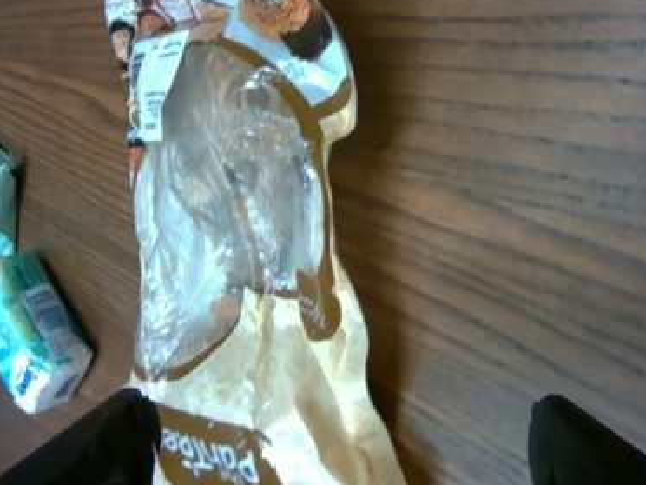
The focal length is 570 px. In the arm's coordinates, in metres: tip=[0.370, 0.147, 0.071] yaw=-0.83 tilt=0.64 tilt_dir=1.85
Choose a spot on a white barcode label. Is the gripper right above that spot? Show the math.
White barcode label: at (157, 53)
Spot straight below the gripper: (511, 299)
Error right in the picture ≈ -0.126 m
Error up in the picture ≈ 0.074 m
Picture right, in the arm's axes = (cos(yaw), sin(yaw)) = (cos(-0.83), sin(-0.83)) = (0.675, -0.738)
Picture up, in the arm's axes = (-sin(yaw), cos(yaw)) = (0.738, 0.675)
Move = error right × picture right + error up × picture up = -0.126 × (0.675, -0.738) + 0.074 × (0.738, 0.675) = (-0.030, 0.143) m
Target = tip + move = (0.370, 0.147) + (-0.030, 0.143) = (0.340, 0.290) m
Distance to move = √((-0.030)² + 0.143²) = 0.146 m
Lined up (within 0.02 m)? 0.146 ≥ 0.02, so no
